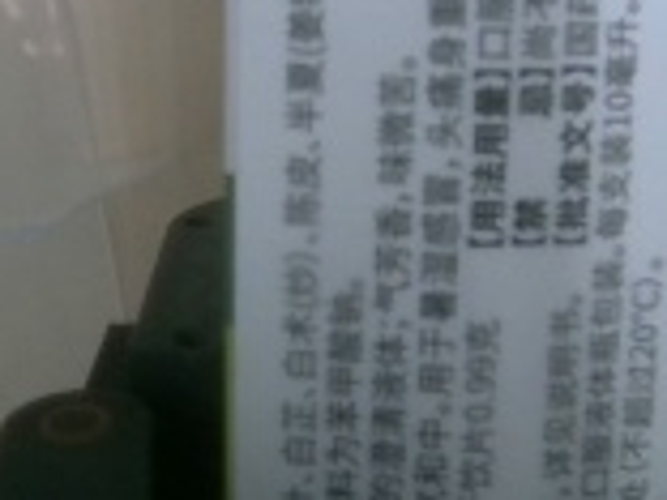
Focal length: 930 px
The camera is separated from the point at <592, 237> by 0.061 metres.
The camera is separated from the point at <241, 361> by 0.060 metres.
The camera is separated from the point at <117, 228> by 0.191 metres.
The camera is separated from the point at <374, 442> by 0.062 metres.
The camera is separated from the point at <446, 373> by 0.062 metres.
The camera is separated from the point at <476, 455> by 0.063 metres.
